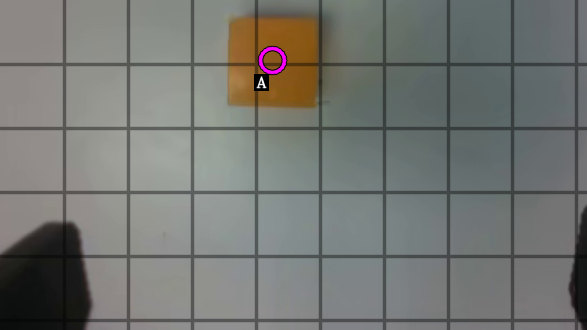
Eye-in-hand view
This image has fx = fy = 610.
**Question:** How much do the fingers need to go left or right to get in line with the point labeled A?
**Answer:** left: 0.4 in

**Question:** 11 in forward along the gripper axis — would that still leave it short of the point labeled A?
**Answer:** no

